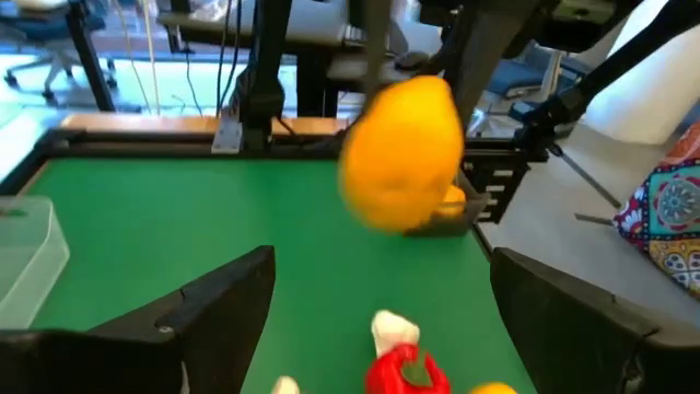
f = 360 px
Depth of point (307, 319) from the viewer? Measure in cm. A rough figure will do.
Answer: 44 centimetres
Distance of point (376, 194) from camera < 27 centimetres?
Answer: yes
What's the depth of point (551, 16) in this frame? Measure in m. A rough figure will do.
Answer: 0.19 metres
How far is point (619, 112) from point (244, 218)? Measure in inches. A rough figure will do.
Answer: 140 inches
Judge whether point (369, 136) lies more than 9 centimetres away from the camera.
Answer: yes
